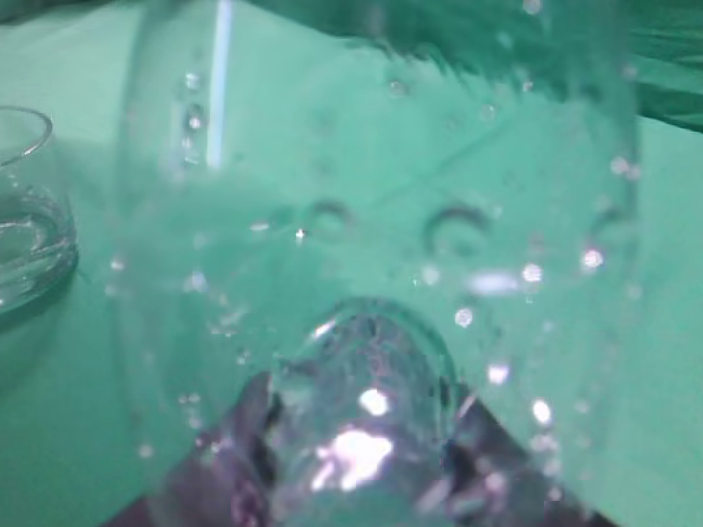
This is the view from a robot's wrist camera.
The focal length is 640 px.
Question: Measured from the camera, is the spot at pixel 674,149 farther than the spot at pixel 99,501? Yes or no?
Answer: Yes

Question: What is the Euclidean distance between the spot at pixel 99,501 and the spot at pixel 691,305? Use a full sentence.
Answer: The 3D distance between the spot at pixel 99,501 and the spot at pixel 691,305 comes to 249 mm.

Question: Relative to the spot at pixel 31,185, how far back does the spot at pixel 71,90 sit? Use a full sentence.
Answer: From the viewpoint, the spot at pixel 71,90 is farther than the spot at pixel 31,185 by approximately 177 mm.

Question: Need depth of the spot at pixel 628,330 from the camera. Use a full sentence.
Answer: In camera coordinates, the spot at pixel 628,330 has a depth of 276 mm.

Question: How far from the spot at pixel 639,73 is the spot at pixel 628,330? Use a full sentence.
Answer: A straight line from the spot at pixel 628,330 to the spot at pixel 639,73 would be 236 mm long.

